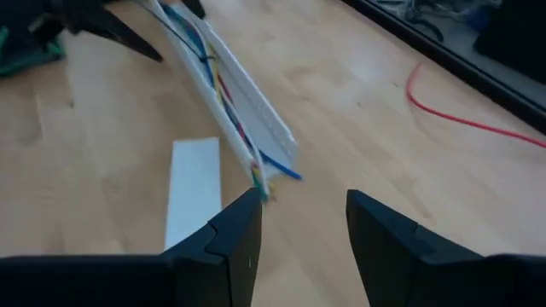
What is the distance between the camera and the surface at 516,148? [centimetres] Approximately 32.5 cm
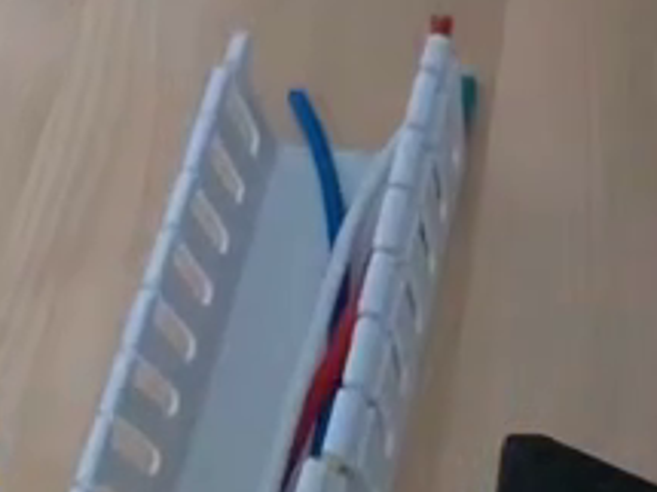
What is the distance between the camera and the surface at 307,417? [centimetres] Approximately 23.2 cm
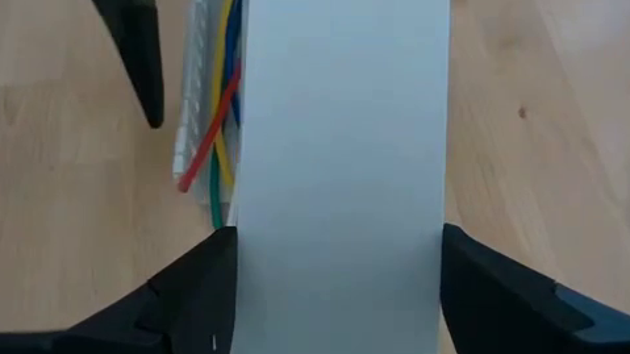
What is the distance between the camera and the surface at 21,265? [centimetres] Approximately 21.1 cm
